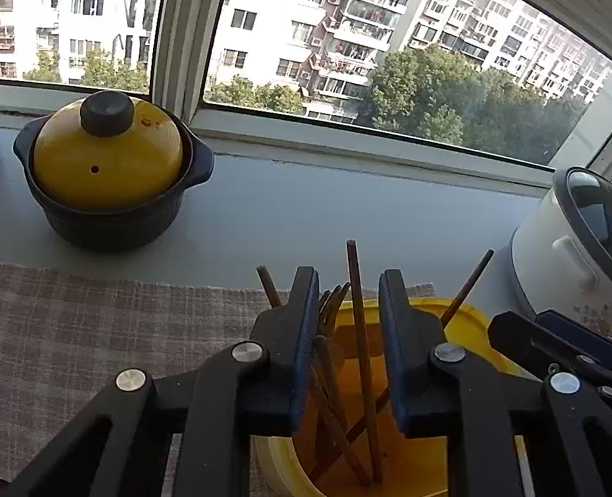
Input: Can you tell how far the spot at pixel [354, 210] is from the camera, in centimetres? Roughly is fine.
Output: 47
Input: Can you tell how far the spot at pixel [331, 111] is from the camera, in centimetres? Roughly is fine.
Output: 51
Input: Can you tell how far the spot at pixel [344, 118] is from the camera, in centimetres? Roughly is fine.
Output: 53
Input: Can you tell how far the spot at pixel [604, 43] is from the camera, in centimetres? Roughly is fine.
Output: 41
Input: Can you tell how far the spot at pixel [75, 76] is from the camera, in centimetres? Roughly is fine.
Output: 40
Input: Can you tell how far the spot at pixel [457, 273] is from the camera, in centimetres? Roughly is fine.
Output: 45
Input: Camera distance of the spot at pixel [515, 405], in centimetres? Roughly is fine.
Output: 7
Input: Say how far the spot at pixel [354, 210] is from the spot at pixel [604, 43]. (Unit: centimetres) Roughly is fine.
Output: 50
